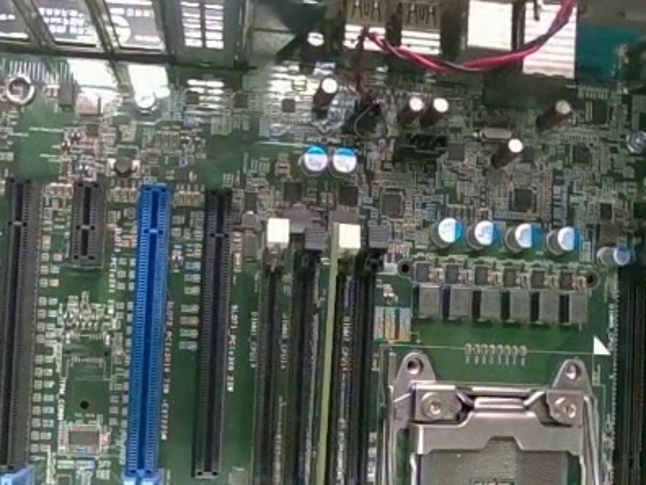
Give me the depth of the spot at (225, 12). Answer in centimetres. Use a full sentence.
The camera sees the spot at (225, 12) at a depth of 18.1 cm.
Report the point-to-point distance between the spot at (544, 281) and the spot at (364, 240). Answer in centimetres. Use a full sentence.
The straight-line distance between the spot at (544, 281) and the spot at (364, 240) is 6.8 cm.
Is the distance from the camera to the spot at (59, 356) smaller than the distance from the camera to the spot at (604, 41)?
Yes.
Let me know the depth of the spot at (364, 240). Answer in centimetres. Use a full sentence.
The z-distance from the camera to the spot at (364, 240) is 20.3 cm.
Distance between the spot at (604, 41) and the spot at (59, 356) please
Answer in centimetres. Use a full sentence.
Between the spot at (604, 41) and the spot at (59, 356), the distance is 20.7 cm.
What is the direct line distance between the spot at (61, 382) and the spot at (573, 399), in centimetres? Use a full sentence.
A straight line from the spot at (61, 382) to the spot at (573, 399) would be 16.9 cm long.
Find the distance between the spot at (573, 399) and the camera. Answer in centimetres. Use a full sentence.
In camera coordinates, the spot at (573, 399) has a depth of 21.7 cm.
depth from camera for the spot at (61, 382)
Answer in centimetres. Use a full sentence.
Measured from the camera, the spot at (61, 382) is 19.5 cm away.
